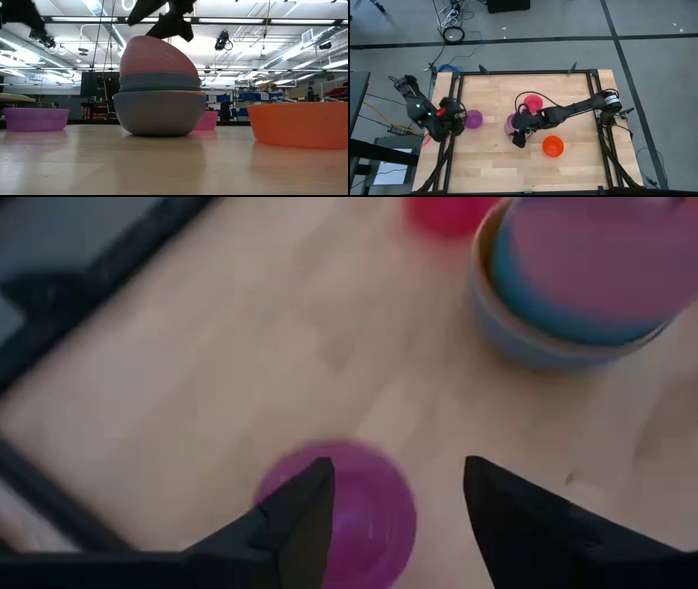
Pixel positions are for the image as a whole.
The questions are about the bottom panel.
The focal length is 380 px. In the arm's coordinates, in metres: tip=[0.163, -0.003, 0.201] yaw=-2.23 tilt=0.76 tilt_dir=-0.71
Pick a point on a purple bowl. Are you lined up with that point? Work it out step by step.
Purple bowl: pixel (355, 516)
Going straight down, the gripper lands at: (370, 537)
Error right in the image ~ -0.012 m
Error up in the image ~ 0.017 m
Image right, in the arm's axes = (cos(yaw), sin(yaw)) = (cos(-2.23), sin(-2.23)) = (-0.612, -0.790)
Image up, in the arm's axes = (-sin(yaw), cos(yaw)) = (0.790, -0.612)
Move = error right * image right + error up * image up = -0.012 * (-0.612, -0.790) + 0.017 * (0.790, -0.612) = (0.021, -0.001) m
Goal = tip + move = (0.163, -0.003) + (0.021, -0.001) = (0.184, -0.004) m
Length of the move = sqrt(0.021**2 + (-0.001)**2) = 0.021 m
Lined up (within 0.02 m)? 0.021 >= 0.02, so no
